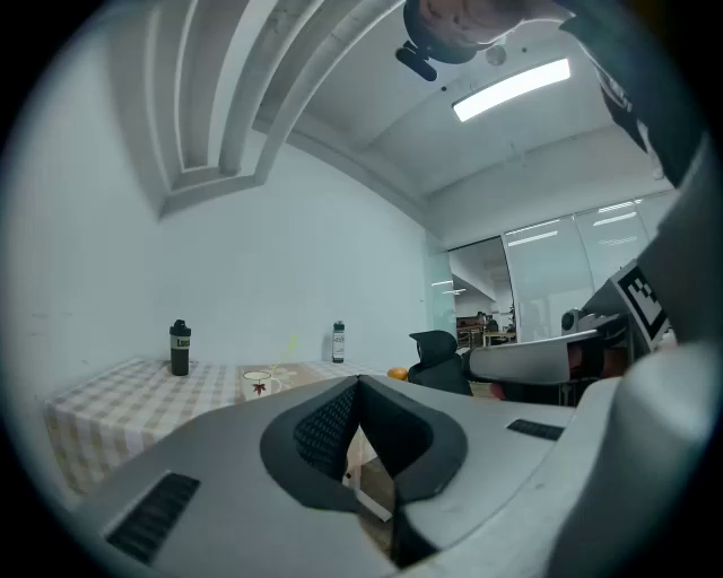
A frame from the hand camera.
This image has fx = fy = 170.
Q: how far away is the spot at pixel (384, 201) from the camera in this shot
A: 1.82 m
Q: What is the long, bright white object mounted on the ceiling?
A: A ceiling light
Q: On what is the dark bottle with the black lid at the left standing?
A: A table with a checkered tablecloth
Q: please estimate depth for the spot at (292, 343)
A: 0.94 m
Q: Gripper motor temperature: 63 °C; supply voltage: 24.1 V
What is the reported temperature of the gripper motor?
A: The gripper motor temperature is reported as 63 °C.
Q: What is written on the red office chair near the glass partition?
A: The office chair there is black, not red.
